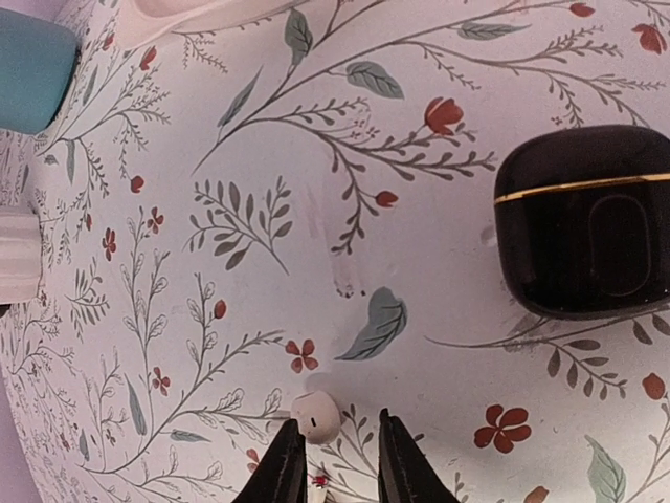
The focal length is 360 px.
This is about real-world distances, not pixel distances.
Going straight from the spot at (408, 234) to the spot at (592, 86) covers 7.2 centimeters.
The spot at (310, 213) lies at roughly 11.5 centimeters from the camera.
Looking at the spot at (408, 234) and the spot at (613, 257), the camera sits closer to the spot at (613, 257).
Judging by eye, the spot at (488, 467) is 8.8 centimeters from the camera.
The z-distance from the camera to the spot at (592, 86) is 7.8 centimeters.
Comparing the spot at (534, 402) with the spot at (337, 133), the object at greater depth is the spot at (337, 133).
